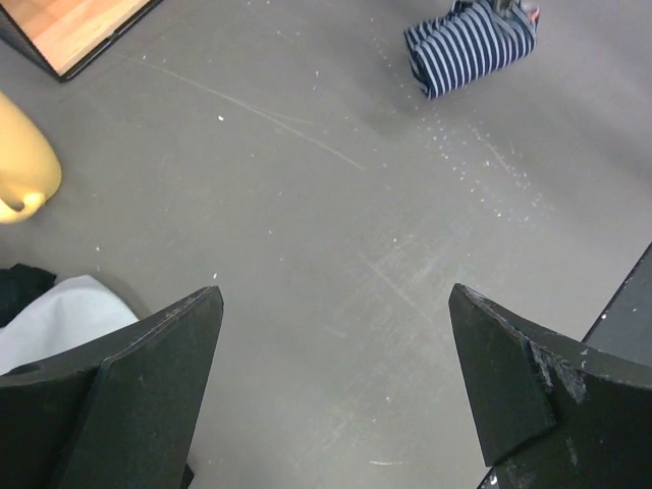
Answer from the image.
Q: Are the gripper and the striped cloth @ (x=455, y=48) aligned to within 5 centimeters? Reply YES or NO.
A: NO
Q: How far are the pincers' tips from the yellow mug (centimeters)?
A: 30.0
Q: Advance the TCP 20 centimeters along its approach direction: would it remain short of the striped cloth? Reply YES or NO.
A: YES
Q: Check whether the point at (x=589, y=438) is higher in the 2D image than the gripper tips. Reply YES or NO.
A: NO
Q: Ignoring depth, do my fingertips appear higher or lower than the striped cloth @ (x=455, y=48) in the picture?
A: lower
